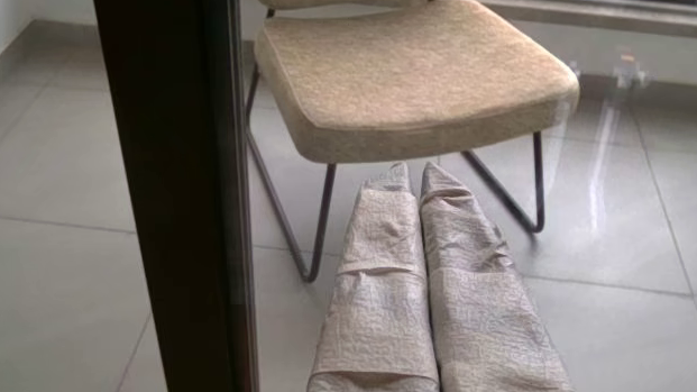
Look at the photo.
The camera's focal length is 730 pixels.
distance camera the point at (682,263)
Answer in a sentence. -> It's 1.70 meters away.
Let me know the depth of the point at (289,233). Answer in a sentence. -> The depth is 1.74 meters.
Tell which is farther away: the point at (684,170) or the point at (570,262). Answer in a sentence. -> The point at (684,170), it's more distant.
